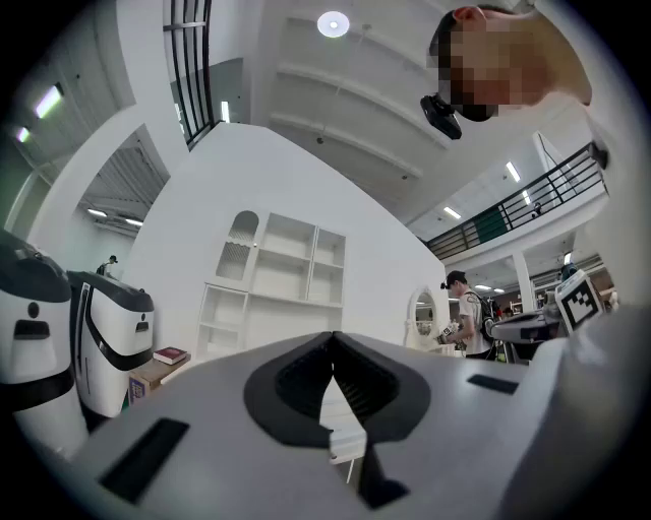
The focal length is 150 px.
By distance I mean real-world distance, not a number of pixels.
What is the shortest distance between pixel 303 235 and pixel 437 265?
209.7 cm

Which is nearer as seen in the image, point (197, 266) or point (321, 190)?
point (197, 266)

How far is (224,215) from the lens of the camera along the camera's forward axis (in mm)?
1275

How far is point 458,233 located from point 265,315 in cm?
535.2

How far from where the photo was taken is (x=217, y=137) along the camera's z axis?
5.096ft

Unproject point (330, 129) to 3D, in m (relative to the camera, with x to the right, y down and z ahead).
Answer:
(0.022, -3.983, 3.916)

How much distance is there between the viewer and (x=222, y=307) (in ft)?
3.450

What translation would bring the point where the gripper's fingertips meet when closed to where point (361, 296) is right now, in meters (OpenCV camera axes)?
(0.313, 0.326, 1.371)

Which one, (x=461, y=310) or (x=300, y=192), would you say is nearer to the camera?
(x=461, y=310)

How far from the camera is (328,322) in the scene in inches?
51.85

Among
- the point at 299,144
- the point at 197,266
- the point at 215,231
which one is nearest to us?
the point at 197,266

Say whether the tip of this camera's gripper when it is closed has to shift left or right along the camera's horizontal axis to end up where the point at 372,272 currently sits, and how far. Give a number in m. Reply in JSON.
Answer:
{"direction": "right", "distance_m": 0.462}

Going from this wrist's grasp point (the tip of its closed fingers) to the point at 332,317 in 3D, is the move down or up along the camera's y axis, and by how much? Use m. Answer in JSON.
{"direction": "down", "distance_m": 0.462}

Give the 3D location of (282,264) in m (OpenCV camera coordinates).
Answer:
(-0.409, 0.057, 1.298)

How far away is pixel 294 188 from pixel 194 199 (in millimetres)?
1087

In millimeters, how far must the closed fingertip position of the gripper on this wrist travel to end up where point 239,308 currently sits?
1281

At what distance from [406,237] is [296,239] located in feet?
5.030

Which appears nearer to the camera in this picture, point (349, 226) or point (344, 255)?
point (344, 255)

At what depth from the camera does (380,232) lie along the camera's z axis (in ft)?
6.135

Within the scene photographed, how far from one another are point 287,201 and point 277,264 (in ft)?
2.329

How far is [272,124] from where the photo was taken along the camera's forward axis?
3659 millimetres

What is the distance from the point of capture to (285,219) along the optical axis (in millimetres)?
1215

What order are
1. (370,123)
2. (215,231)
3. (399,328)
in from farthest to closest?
1. (370,123)
2. (399,328)
3. (215,231)

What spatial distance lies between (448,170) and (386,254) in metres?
5.010

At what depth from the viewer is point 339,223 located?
1675 millimetres

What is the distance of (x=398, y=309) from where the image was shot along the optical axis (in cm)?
159.3

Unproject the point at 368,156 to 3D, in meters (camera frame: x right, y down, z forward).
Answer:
(1.317, -3.397, 4.506)
